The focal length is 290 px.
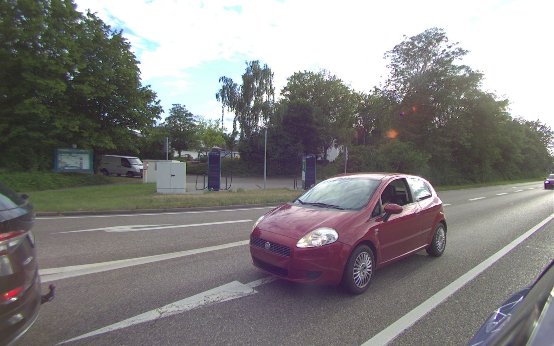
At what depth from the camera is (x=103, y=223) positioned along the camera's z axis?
25.2 feet

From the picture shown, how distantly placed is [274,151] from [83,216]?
28237 mm

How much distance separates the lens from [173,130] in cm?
4406

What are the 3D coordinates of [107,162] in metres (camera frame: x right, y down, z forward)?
(-16.06, -0.68, 27.81)

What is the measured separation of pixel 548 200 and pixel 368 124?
40.3 m

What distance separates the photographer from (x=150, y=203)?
10.8 metres

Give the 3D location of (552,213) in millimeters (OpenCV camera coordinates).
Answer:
(10105, 1515, 10364)

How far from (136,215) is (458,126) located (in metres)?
33.8

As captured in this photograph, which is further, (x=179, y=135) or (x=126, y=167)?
(x=179, y=135)

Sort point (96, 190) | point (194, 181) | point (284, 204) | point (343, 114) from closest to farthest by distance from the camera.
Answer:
point (284, 204) → point (96, 190) → point (194, 181) → point (343, 114)

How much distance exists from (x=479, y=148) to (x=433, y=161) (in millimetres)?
8529

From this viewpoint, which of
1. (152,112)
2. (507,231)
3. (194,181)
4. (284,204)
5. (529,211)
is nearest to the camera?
(284,204)

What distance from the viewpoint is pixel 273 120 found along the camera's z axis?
1325 inches

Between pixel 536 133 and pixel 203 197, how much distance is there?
9456 centimetres

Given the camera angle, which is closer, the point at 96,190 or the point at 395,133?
the point at 96,190

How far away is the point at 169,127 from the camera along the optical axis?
44969 mm

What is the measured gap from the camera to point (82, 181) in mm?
18927

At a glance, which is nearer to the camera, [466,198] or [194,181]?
[466,198]

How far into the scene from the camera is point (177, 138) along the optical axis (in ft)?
151

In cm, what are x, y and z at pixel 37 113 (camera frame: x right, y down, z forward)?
(-1377, -319, 1672)

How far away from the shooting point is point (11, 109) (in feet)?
55.0

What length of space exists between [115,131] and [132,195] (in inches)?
324

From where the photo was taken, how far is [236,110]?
3544 cm
